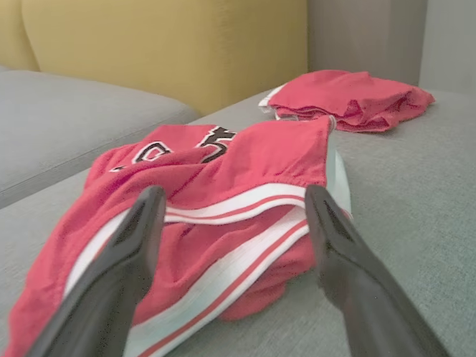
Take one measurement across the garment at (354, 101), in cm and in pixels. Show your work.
Physical size ≈ 20.8 cm
Endpoints: (265, 97), (428, 105)
Size in pixels = √((428 - 265)² + (105 - 97)²) = 163 px
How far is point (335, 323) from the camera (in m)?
0.199
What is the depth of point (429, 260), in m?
0.236
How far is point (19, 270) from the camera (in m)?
0.258
